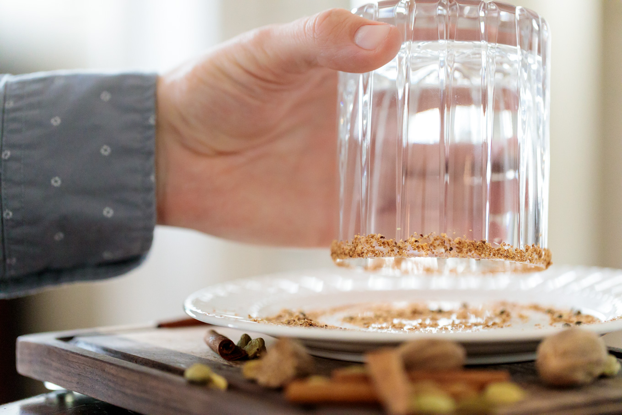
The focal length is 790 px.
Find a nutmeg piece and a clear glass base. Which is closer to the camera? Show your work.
Nutmeg piece: pixel (571, 358), depth ~ 23.2 cm
Clear glass base: pixel (435, 266), depth ~ 36.2 cm
Compare the depths: 23.2 < 36.2
Closer to the camera: nutmeg piece
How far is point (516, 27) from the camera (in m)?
0.306
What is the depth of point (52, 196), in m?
0.376
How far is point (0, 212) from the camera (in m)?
0.368
